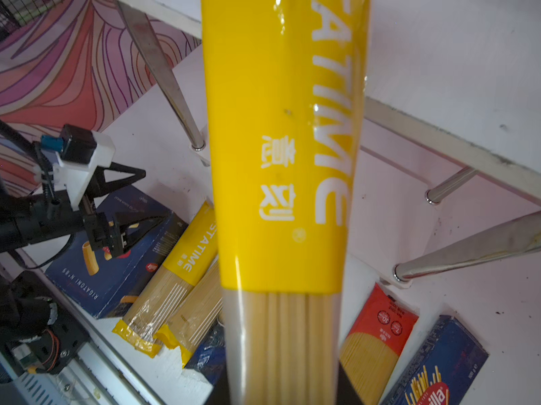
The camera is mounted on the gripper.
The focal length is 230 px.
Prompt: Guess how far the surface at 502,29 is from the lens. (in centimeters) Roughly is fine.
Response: 18 centimeters

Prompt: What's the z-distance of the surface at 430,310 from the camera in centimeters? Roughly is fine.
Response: 41 centimeters

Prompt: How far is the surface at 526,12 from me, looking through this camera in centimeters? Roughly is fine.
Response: 18 centimeters

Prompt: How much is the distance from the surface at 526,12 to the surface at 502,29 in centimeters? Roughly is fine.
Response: 3 centimeters

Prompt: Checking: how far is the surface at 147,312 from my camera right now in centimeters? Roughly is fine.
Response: 42 centimeters

